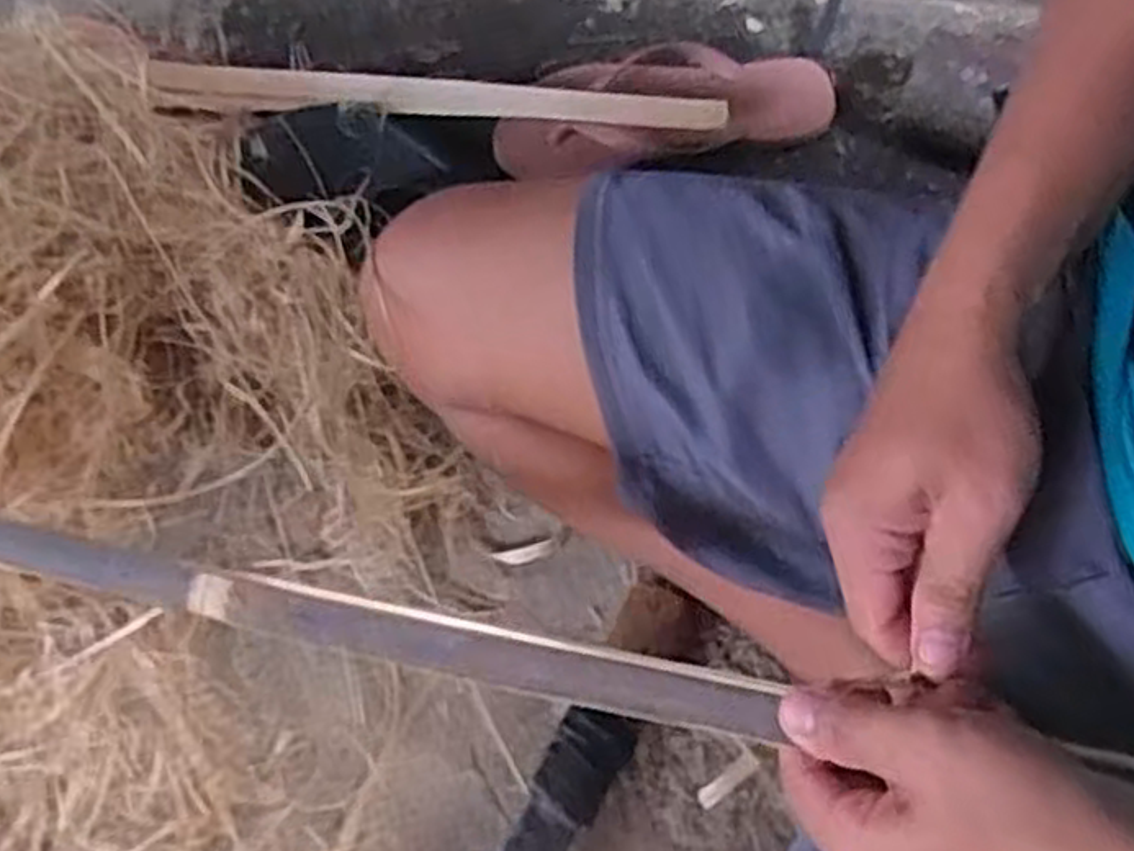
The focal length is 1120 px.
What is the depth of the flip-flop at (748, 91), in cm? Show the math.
Opposite edges: (494, 132), (833, 82)
Physical size ≈ 23.8 cm
Size in the image = sqrt((833 - 494)^2 + (132 - 82)^2) = 343 px
Depth = focal length * physical size / size in the image = 1120 * 23.8 / 343 = 77.7 cm
